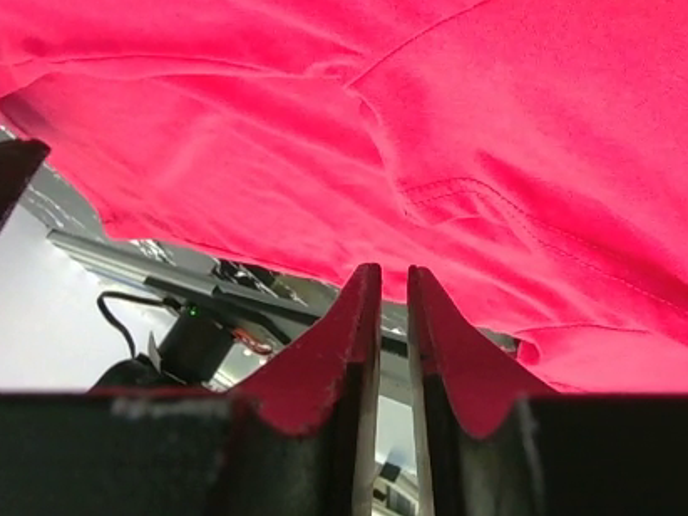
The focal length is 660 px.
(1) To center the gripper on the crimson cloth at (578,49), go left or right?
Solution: Right.
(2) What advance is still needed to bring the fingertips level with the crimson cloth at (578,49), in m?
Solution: Roughly 0.050 metres.
